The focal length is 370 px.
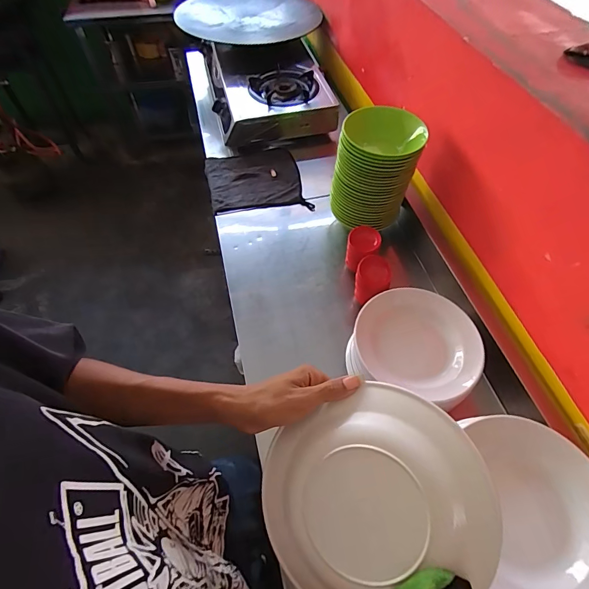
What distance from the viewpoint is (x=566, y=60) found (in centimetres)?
65.3

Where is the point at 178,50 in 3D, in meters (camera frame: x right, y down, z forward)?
(-0.697, -1.465, 2.203)

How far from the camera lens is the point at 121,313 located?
1.978m

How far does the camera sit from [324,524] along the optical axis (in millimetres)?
335

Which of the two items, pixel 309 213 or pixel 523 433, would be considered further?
pixel 309 213

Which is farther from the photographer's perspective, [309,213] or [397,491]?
[309,213]

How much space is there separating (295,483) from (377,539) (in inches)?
3.37

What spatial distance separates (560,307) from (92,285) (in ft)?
7.428

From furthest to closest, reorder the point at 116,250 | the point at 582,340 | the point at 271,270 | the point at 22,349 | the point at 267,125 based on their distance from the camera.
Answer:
the point at 116,250 > the point at 267,125 > the point at 271,270 > the point at 582,340 > the point at 22,349

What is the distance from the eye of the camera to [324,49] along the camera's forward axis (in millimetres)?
1406

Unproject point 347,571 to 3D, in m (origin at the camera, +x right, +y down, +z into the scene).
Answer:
(0.046, 0.242, 0.320)

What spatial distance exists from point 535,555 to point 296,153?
1164 millimetres

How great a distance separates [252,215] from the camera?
1028mm

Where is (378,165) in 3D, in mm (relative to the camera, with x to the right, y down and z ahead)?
(177, -273, 779)

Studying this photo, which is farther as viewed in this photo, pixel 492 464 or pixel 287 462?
pixel 492 464

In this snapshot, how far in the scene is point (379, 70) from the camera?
1120 mm

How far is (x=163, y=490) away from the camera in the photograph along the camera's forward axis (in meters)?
0.359

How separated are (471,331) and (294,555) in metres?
0.477

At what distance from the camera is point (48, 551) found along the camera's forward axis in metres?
0.207

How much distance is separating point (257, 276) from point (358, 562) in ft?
2.208

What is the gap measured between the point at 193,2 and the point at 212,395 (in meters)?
1.696

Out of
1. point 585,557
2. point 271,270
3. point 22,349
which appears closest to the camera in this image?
point 22,349

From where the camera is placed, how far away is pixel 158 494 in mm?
353
